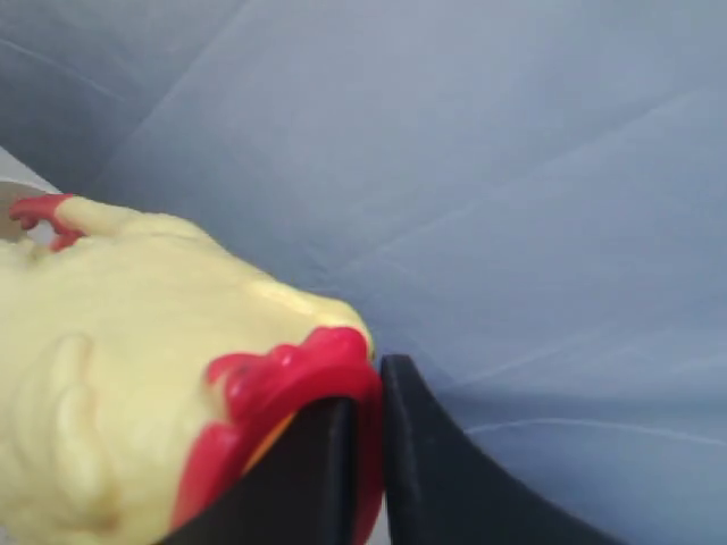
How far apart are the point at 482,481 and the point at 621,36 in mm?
386

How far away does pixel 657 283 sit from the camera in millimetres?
511

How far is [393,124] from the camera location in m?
0.475

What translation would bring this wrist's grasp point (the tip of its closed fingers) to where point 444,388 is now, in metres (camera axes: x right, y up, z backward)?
(0.105, -0.146, -0.601)

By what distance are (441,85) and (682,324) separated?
32.7 centimetres

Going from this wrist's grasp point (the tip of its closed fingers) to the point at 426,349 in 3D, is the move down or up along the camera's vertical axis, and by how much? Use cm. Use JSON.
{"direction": "down", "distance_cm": 8.7}

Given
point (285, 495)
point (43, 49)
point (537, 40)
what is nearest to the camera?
point (285, 495)

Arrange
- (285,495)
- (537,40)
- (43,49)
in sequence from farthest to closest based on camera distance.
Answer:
(43,49)
(537,40)
(285,495)

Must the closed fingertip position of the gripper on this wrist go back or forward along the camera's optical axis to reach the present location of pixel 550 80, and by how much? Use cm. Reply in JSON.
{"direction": "forward", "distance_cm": 29.2}

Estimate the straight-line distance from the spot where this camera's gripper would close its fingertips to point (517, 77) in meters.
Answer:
0.357

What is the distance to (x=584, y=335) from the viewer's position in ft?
1.912

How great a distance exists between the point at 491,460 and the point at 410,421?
0.047 feet

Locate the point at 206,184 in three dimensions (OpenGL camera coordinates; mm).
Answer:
(-163, 68, -588)

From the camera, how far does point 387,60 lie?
439mm

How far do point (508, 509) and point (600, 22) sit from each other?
387mm

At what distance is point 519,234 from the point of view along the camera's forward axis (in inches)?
20.33

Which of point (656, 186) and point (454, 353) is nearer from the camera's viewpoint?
point (656, 186)

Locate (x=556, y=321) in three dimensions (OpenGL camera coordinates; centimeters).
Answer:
(20.1, -7.5, -58.1)

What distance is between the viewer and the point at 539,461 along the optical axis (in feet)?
2.585

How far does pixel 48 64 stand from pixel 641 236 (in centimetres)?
56.3

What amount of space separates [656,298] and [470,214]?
0.188 metres

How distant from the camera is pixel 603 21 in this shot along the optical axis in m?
0.375

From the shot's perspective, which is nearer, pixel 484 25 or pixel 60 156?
pixel 484 25

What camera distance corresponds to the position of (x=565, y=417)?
27.25 inches

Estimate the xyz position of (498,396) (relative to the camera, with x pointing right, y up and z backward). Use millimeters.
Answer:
(170, -184, -702)

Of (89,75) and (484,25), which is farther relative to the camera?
(89,75)

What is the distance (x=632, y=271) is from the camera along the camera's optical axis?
1.673 feet
